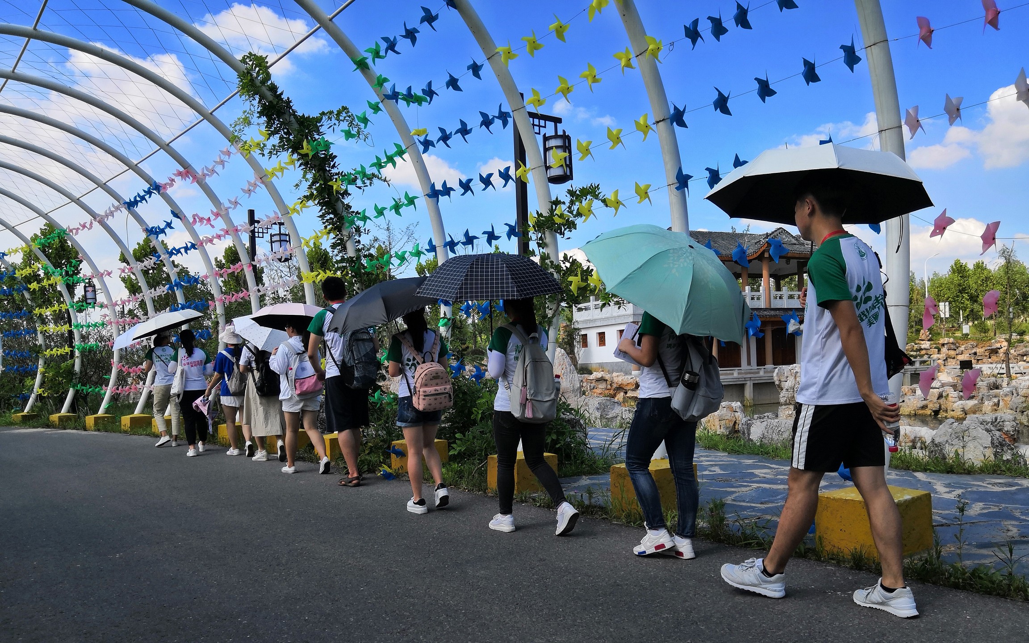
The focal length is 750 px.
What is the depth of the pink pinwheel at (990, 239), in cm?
371.5
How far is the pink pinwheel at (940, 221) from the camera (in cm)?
400.8
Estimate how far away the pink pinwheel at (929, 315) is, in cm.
399.6
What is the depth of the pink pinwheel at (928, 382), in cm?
417.6
